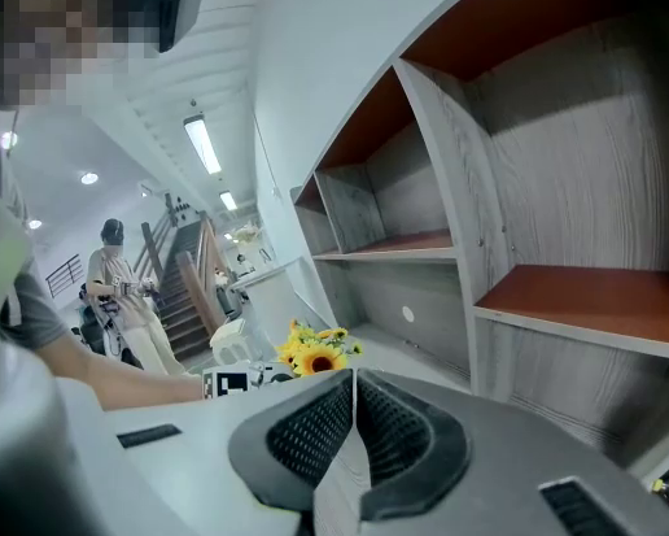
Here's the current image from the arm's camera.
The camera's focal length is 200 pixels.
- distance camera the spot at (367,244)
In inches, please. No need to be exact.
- 14 inches
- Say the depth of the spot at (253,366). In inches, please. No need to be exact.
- 12 inches
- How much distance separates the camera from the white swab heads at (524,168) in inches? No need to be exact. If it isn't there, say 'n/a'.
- n/a
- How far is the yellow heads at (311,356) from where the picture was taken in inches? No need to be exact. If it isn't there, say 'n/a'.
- 14 inches
